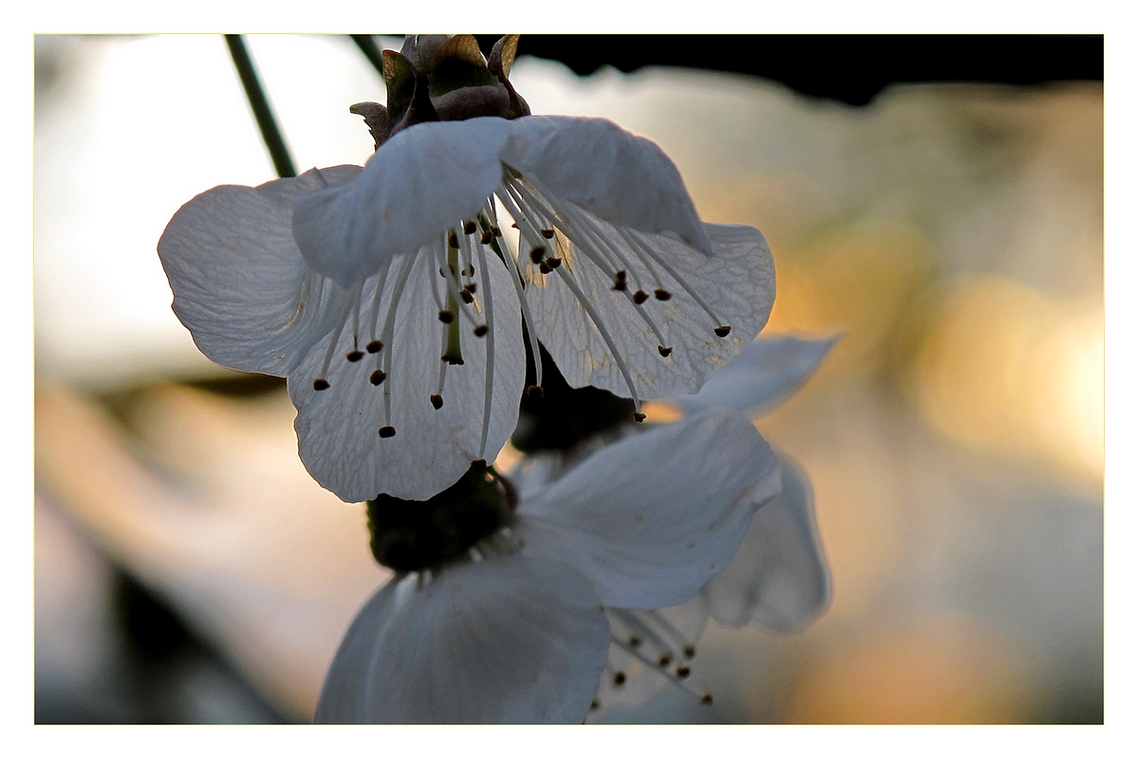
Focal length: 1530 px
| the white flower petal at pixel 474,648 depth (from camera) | 0.074 metres. |
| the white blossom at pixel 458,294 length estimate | 0.026 metres. |
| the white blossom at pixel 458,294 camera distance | 0.067 metres. |
